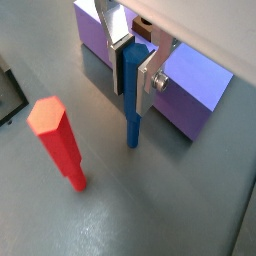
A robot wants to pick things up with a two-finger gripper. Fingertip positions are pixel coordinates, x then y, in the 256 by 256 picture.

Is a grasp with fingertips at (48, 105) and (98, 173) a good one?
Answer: Yes

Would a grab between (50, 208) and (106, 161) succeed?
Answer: No

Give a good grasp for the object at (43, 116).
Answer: [[34, 166], [86, 126]]

